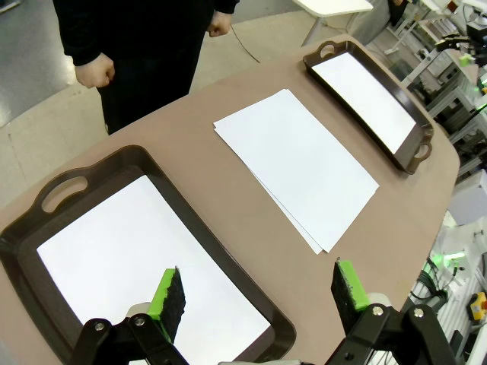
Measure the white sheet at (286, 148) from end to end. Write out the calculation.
Physical size ≈ 30.0 cm
Edges: (248, 107), (353, 219)
Size in pixels = sqrt((353 - 248)^2 + (219 - 107)^2) = 154 px
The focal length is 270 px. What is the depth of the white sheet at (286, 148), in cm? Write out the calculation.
Depth = focal length * physical size / size in pixels = 270 * 30.0 / 154 = 52.6 cm
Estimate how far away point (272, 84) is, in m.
0.576
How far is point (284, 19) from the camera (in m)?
2.330
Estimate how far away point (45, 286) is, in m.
0.299
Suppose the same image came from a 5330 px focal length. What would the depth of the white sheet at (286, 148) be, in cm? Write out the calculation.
Depth = focal length * physical size / size in pixels = 5330 * 30.0 / 154 = 1038.3 cm
